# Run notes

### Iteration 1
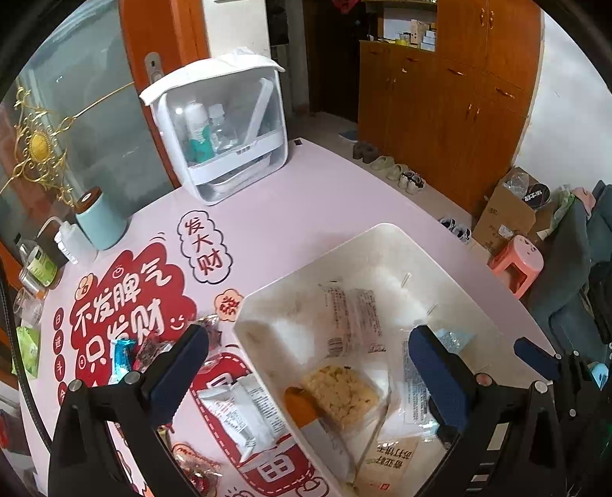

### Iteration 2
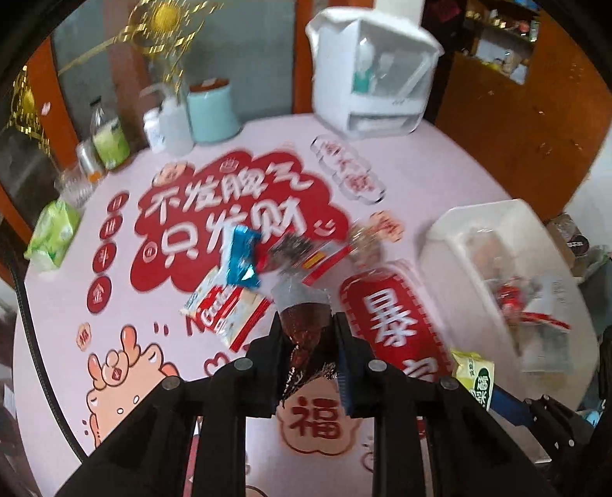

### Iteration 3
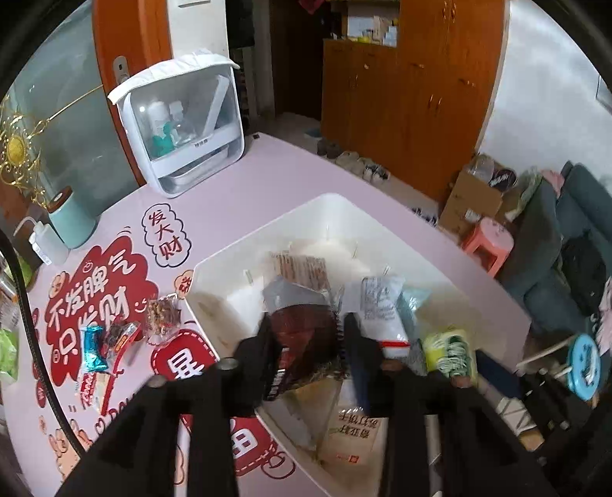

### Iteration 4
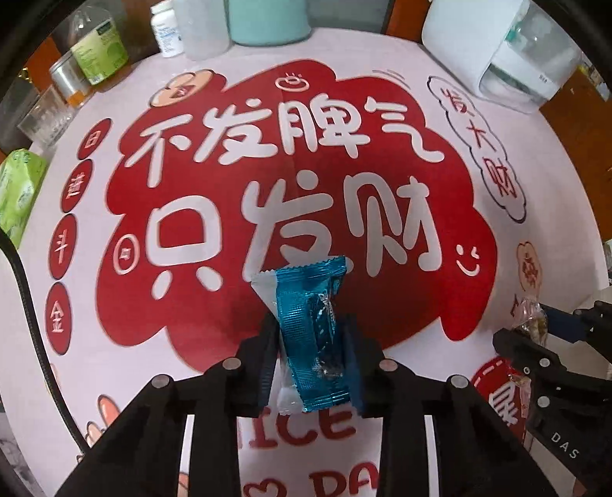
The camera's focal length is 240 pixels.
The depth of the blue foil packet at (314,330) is 109 mm.
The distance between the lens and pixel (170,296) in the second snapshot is 252 mm.
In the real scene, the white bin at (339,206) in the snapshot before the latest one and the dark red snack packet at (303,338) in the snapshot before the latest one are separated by 263 mm, point to point.
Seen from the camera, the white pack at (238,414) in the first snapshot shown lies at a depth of 195 mm.
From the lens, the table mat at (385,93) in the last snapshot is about 201 mm away.
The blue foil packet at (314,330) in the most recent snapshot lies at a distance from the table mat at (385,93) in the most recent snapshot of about 235 mm.
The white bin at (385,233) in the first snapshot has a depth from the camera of 315 mm.
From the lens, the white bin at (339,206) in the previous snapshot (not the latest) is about 337 mm away.
